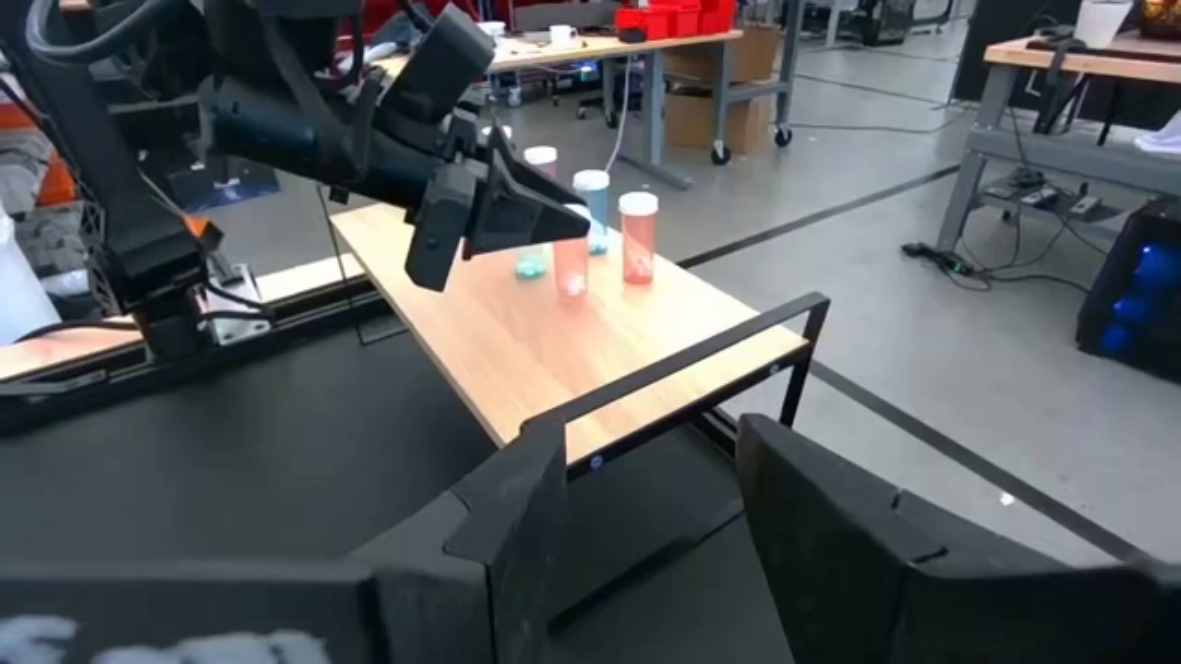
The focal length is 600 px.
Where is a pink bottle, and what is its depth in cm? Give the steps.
Location: (637, 203)
Edge pixels: (638, 192), (638, 283)
Size in pixels = 283 - 192 = 91 px
True size ≈ 6.5 cm
Distance from the camera = focal length * true size / size in pixels = 600 * 6.5 / 91 = 42.9 cm
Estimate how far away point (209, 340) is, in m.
0.613
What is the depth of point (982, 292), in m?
2.291
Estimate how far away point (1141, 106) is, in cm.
268.2
